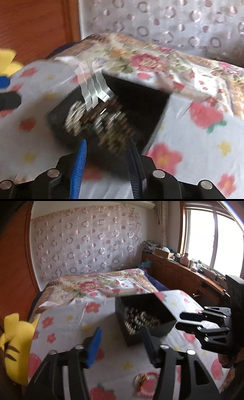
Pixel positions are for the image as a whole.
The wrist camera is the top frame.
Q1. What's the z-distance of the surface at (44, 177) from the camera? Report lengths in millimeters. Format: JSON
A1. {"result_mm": 67}

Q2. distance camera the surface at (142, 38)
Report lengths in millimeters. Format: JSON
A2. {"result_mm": 1920}

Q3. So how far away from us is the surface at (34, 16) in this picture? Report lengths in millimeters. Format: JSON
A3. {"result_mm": 810}

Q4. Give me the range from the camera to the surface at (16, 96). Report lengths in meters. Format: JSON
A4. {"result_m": 0.125}

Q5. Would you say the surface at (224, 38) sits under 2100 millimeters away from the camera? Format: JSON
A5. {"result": true}

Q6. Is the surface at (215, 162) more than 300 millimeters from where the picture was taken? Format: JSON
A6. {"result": false}

